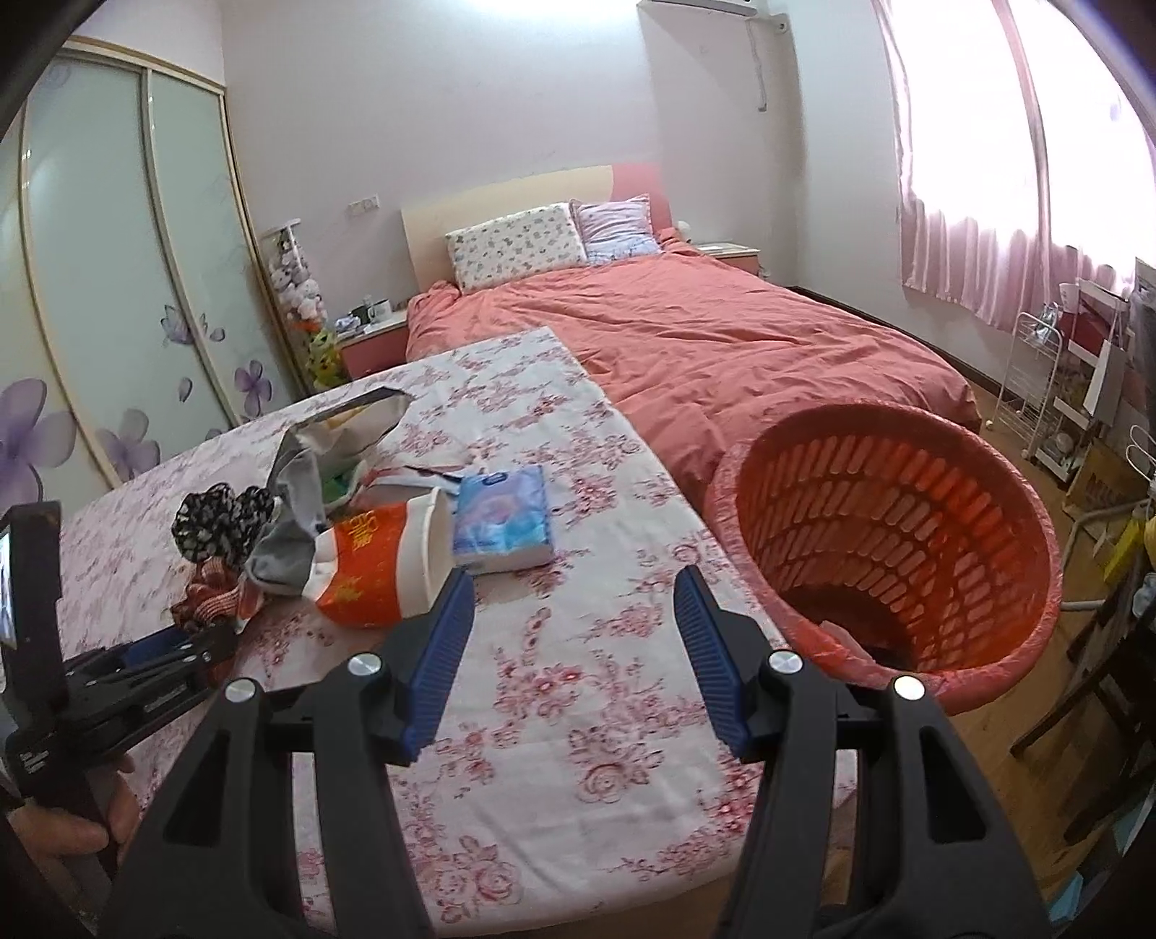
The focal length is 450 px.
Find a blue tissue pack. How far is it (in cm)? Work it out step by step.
Location: (503, 513)
Opposite edges: (455, 526), (548, 514)
Apparent size = √((548 − 455)² + (526 − 514)²) = 94 px
Real size ≈ 5.4 cm
Distance = focal length × real size / apparent size = 450 × 5.4 / 94 = 25.9 cm
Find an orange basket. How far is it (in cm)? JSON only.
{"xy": [885, 523], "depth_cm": 36.9}
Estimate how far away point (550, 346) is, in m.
0.51
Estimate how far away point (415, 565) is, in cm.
19.7
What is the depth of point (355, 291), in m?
2.18
